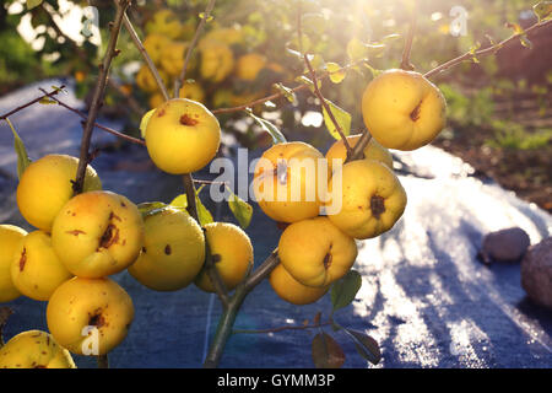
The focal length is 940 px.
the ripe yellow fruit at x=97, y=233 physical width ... 0.043 meters
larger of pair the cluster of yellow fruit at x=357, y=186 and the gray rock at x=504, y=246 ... the cluster of yellow fruit
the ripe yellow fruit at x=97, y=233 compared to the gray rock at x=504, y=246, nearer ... the ripe yellow fruit
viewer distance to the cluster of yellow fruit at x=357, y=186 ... 0.452 meters
